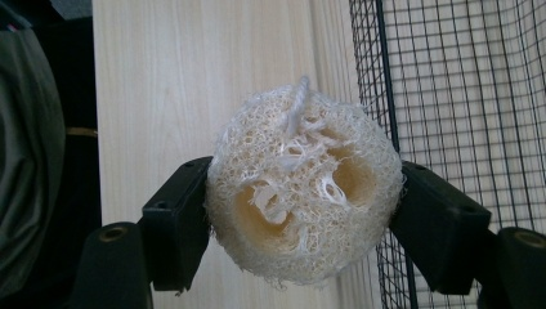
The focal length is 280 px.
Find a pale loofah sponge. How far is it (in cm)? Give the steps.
Position in the image: (304, 186)
Edge pixels: (256, 273), (343, 103)
Size in pixels = √((343 - 256)² + (273 - 103)²) = 191 px
Actual size ≈ 5.0 cm
Depth = focal length × actual size / size in pixels = 280 × 5.0 / 191 = 7.3 cm
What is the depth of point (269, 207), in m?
0.073
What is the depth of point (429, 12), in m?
0.251
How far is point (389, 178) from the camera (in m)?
0.071
